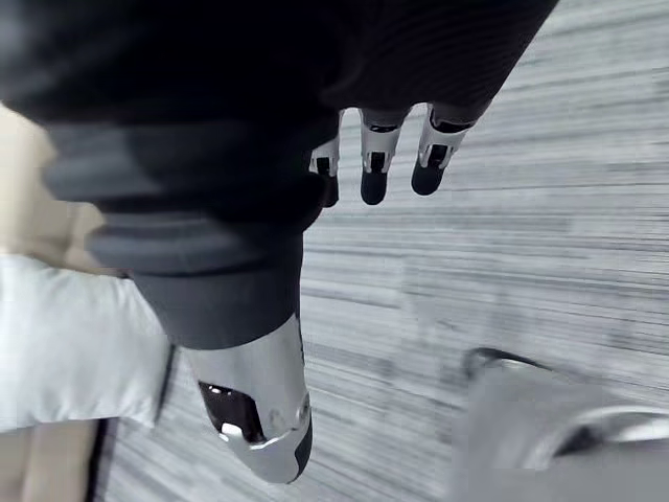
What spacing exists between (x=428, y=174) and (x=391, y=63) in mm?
108

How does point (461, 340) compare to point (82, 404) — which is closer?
point (461, 340)

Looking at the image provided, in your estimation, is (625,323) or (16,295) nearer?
(625,323)

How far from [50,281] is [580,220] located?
1.132m

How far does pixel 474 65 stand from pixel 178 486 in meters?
0.964

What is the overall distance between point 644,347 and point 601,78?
42.8 cm

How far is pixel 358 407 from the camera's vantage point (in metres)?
0.585

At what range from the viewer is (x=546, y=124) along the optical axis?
534mm

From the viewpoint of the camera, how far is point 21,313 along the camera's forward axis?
715mm

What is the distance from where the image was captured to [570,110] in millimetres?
521

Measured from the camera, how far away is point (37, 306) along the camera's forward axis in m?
0.738

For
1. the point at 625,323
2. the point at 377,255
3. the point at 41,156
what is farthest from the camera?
the point at 41,156

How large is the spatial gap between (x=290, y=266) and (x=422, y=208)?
574 mm

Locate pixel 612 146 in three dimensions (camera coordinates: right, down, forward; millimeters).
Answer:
(449, -182, 489)

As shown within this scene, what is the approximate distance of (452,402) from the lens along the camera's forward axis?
20.36 inches

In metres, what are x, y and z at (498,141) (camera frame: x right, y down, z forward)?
(0.307, -0.217, 0.563)

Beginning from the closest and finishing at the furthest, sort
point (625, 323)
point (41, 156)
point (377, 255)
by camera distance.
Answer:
point (625, 323), point (377, 255), point (41, 156)

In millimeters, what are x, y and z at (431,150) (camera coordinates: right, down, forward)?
(50, -54, 149)

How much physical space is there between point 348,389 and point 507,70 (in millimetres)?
595

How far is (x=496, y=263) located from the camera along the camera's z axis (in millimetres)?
528

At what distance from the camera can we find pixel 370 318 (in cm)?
60.5

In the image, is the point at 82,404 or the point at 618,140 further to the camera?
the point at 82,404

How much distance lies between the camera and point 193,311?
0.064 metres
